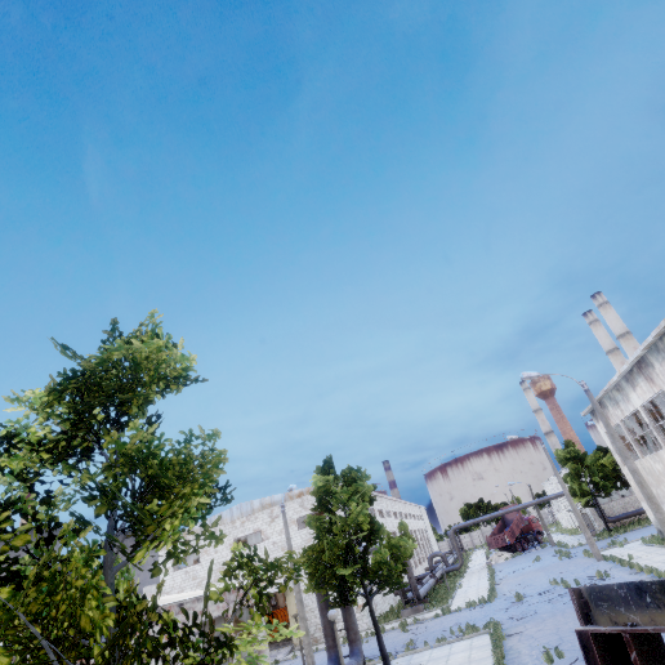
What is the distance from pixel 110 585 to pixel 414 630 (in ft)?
84.1

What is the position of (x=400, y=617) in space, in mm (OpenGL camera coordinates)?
(5401, -22577, -32005)

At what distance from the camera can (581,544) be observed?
133 feet

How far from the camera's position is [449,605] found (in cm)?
3024

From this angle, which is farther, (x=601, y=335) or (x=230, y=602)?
(x=601, y=335)

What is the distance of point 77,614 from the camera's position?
469 centimetres

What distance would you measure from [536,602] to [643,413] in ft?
41.3

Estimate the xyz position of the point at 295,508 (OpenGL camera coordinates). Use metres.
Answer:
(-3.25, -16.09, -37.52)

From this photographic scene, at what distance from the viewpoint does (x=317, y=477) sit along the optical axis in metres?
19.7

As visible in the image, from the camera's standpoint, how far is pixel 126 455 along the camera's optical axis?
6.34 metres

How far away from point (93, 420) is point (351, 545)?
1325 centimetres

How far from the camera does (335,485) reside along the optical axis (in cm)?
2070

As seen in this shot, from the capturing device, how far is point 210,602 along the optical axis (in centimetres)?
1494

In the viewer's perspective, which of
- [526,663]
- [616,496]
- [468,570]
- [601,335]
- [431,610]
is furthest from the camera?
[601,335]

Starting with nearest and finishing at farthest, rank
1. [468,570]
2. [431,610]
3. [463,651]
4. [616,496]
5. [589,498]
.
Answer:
[463,651], [431,610], [589,498], [468,570], [616,496]

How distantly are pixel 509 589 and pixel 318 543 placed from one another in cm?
2015

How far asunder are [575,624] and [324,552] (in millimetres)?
10892

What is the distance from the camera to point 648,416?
23465 mm

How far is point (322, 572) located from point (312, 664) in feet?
30.0

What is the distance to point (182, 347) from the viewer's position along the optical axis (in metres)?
8.52

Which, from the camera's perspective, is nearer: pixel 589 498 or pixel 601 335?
pixel 589 498

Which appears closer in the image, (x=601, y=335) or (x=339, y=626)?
(x=339, y=626)

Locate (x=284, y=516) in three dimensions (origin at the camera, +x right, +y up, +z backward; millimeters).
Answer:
(-2927, -11435, -25572)
